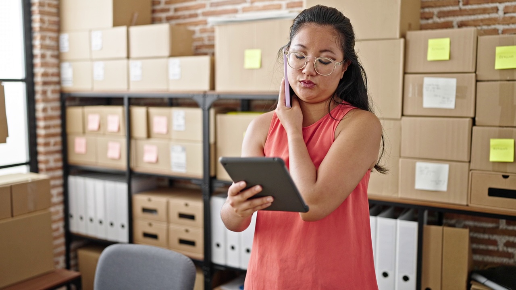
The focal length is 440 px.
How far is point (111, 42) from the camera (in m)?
3.008
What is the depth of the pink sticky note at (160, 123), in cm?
288.3
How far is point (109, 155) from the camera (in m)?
3.102
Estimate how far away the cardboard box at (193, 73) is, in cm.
274.8
